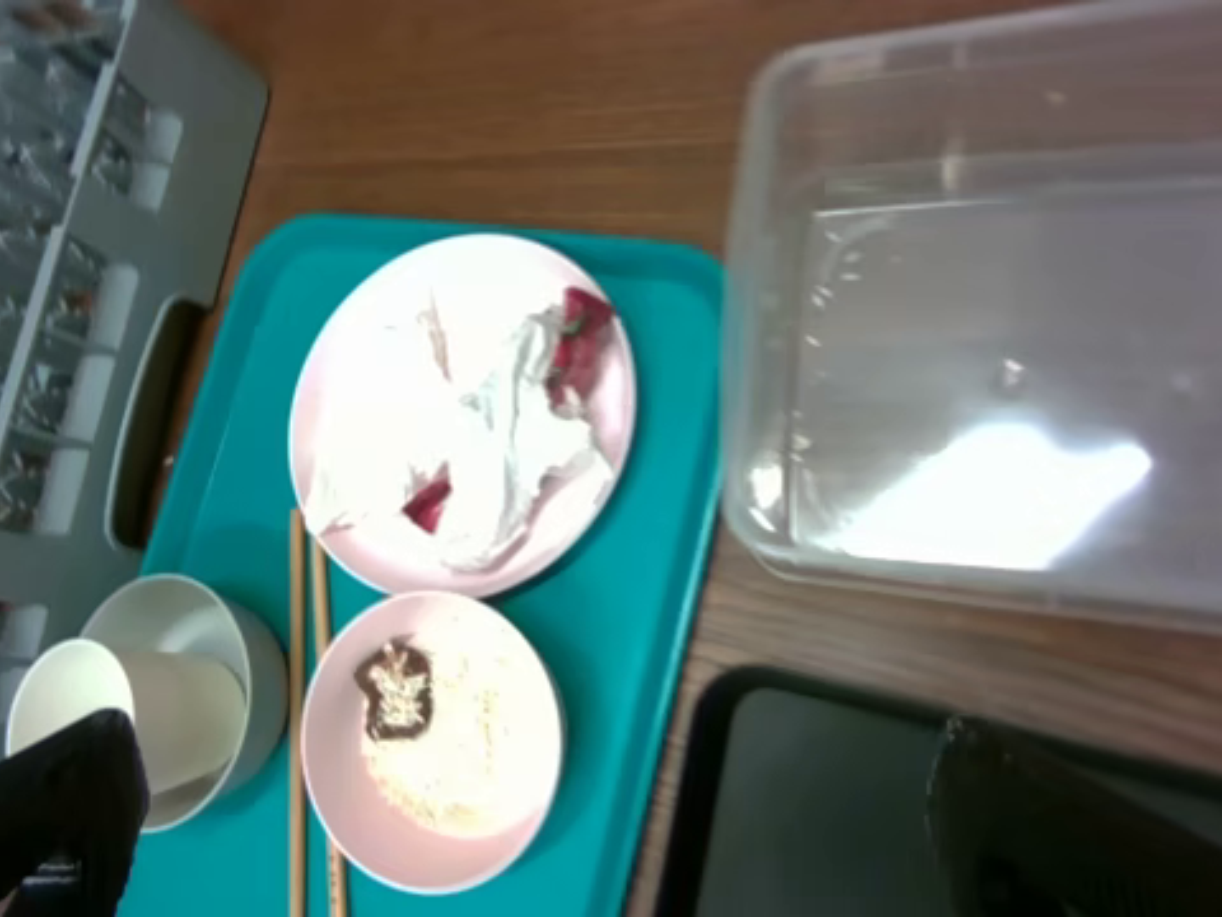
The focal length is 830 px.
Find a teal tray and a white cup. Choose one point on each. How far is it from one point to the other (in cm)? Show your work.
Teal tray: at (604, 612), depth ≈ 37.7 cm
White cup: at (174, 689), depth ≈ 37.2 cm
Gap across the image ≈ 19.8 cm
Depth gap = 37.7 − 37.2 = 0.5 cm
Straight-line distance = √(gap across the image² + depth gap²) = √(19.8² + 0.5²) = 19.8 cm
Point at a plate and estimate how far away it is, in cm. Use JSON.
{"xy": [479, 271], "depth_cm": 42.4}
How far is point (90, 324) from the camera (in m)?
0.445
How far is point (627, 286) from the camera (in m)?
0.412
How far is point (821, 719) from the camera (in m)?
0.335
